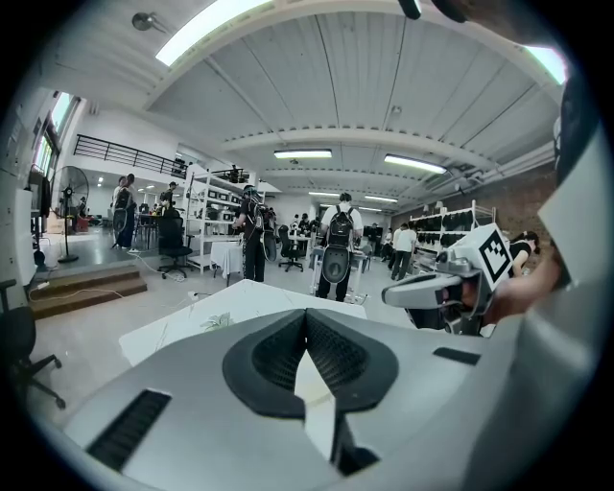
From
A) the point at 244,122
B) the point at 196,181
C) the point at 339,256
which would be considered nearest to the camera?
the point at 339,256

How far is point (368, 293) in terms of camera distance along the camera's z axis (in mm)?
2575

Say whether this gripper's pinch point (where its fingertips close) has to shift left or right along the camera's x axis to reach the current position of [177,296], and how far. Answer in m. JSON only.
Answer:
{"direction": "left", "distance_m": 1.710}

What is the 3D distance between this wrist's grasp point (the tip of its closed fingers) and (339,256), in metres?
1.77

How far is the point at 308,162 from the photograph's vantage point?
3839 mm

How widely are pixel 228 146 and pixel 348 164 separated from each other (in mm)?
3114

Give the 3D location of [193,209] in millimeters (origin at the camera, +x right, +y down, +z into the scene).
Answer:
(-2426, -696, 2691)

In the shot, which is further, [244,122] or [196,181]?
[196,181]

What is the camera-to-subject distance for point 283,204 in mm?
5208

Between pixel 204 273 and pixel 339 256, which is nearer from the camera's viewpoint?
pixel 339 256

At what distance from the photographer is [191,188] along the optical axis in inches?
97.16

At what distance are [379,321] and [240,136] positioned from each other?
4.30m

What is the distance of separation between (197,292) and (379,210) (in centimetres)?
566.9

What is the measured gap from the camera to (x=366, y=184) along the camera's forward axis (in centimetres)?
460.8

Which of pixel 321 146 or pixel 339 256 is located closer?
pixel 339 256

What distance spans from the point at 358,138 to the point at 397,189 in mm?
3390

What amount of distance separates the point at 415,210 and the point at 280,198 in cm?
524.2

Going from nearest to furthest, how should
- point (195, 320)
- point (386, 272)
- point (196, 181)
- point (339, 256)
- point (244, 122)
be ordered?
1. point (195, 320)
2. point (339, 256)
3. point (244, 122)
4. point (196, 181)
5. point (386, 272)

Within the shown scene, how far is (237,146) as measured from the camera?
2.74 meters

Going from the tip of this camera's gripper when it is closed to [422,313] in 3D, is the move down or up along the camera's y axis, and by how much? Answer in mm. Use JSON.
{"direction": "down", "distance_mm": 56}

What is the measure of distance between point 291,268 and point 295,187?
10.267 ft

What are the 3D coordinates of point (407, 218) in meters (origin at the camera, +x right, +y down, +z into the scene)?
(4.017, -0.891, 4.864)

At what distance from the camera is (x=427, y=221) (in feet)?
11.16

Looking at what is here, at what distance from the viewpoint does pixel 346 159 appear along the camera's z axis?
3.35 metres

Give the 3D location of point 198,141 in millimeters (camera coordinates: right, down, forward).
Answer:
(-2178, -2064, 2226)

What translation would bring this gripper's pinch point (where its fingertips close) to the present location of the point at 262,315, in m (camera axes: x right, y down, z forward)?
(-0.174, 0.246, 0.423)

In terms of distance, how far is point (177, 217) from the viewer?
2298 millimetres
